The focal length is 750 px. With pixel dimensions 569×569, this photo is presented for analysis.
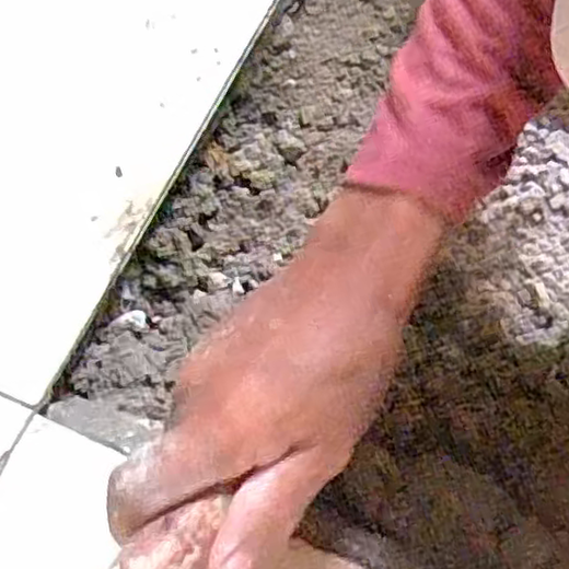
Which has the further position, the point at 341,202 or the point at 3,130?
the point at 3,130

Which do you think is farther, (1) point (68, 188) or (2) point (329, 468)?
(1) point (68, 188)

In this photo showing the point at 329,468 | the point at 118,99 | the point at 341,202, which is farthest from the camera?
the point at 118,99

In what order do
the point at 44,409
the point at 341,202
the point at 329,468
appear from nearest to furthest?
the point at 329,468 < the point at 341,202 < the point at 44,409

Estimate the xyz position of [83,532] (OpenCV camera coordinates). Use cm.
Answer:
(-10.4, 12.7, 40.7)

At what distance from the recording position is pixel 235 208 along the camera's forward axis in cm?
52.2

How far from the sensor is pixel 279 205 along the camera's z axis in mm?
522

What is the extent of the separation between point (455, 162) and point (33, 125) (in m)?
0.301

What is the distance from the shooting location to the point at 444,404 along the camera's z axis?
0.455 meters

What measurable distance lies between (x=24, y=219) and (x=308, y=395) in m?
0.265

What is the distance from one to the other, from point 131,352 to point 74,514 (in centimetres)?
10.0

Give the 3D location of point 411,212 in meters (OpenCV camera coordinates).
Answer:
(0.054, -0.031, 0.315)

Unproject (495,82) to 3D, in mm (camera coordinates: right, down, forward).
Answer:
(92, -88, 317)

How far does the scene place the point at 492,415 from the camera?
1.496 ft

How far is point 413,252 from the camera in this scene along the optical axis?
31.3cm

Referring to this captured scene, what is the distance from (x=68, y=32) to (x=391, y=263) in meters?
0.333

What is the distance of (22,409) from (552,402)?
309mm

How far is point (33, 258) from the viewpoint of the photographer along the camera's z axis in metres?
0.463

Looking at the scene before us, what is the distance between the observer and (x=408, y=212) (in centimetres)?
31.5

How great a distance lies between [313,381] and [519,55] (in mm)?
167

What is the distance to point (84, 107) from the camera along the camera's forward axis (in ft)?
1.623

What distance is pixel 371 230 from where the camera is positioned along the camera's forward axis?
0.316 metres

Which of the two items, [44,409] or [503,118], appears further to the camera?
[44,409]
